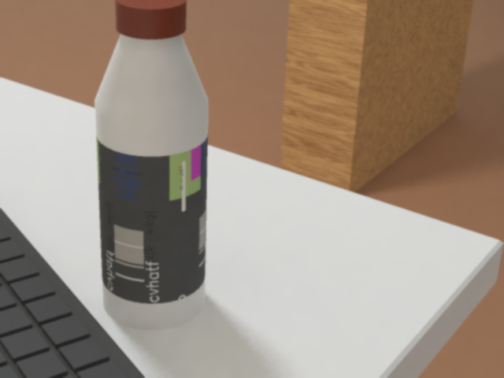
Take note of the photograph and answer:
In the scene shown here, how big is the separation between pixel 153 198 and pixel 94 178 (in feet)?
0.575

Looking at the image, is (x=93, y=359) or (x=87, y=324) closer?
(x=93, y=359)

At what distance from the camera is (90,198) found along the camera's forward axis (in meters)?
0.571

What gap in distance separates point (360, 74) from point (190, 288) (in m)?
1.537

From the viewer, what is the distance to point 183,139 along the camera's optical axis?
1.374 feet

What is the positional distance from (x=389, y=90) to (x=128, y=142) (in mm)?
1732

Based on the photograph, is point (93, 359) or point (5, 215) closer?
point (93, 359)

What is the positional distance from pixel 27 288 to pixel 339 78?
1.575 m

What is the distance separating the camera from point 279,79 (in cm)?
268.2

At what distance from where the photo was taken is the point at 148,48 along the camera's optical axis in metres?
0.406

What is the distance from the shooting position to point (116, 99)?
0.413 meters

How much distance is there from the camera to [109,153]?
0.423 metres

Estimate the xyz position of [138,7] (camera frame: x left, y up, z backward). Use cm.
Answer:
(4.6, 7.4, -39.8)

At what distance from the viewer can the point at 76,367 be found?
40.6 centimetres

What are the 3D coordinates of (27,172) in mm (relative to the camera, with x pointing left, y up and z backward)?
(138, 10, -597)

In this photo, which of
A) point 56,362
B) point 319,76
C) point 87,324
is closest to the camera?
point 56,362

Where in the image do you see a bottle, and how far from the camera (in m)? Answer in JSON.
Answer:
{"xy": [152, 170], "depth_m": 0.420}

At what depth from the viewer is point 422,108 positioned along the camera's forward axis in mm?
2301
